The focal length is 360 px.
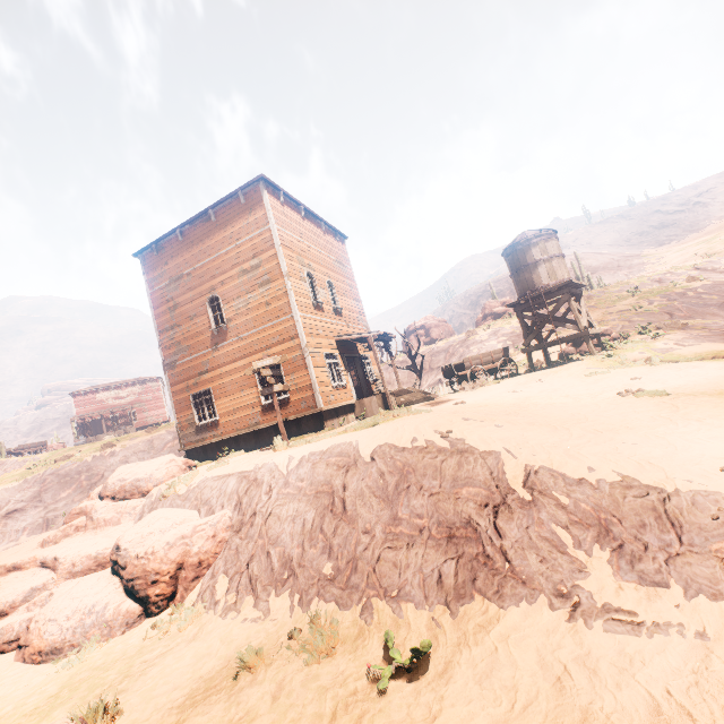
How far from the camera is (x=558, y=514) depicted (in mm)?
5055

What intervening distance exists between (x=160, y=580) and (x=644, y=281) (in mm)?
41194

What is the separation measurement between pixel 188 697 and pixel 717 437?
8.77 meters

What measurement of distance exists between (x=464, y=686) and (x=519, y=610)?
107 cm

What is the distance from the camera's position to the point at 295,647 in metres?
5.16

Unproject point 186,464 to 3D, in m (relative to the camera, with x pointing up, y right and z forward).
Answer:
(-3.81, -6.55, 13.48)

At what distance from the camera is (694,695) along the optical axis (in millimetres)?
3012

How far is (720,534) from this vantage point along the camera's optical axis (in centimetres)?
400

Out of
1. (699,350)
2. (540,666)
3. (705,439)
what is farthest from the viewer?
(699,350)

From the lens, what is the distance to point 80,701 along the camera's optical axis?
5.29m

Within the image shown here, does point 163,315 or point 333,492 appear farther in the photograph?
point 163,315

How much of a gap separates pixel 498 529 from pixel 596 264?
65956 millimetres

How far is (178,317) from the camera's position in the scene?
17.5 m

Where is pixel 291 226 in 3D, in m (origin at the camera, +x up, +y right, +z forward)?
(6.28, -3.28, 16.81)

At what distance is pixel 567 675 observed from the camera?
3518 mm

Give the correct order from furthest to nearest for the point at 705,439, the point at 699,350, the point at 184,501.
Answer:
1. the point at 699,350
2. the point at 184,501
3. the point at 705,439

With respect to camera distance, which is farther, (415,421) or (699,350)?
(699,350)

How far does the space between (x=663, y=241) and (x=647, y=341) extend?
68732 millimetres

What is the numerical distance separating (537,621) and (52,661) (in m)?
8.57

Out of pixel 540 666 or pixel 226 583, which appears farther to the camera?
pixel 226 583

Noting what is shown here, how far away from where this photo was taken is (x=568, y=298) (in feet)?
52.6

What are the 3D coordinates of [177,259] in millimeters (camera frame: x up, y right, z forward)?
(4962, -8965, 17547)

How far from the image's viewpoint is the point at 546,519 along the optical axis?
16.6 feet
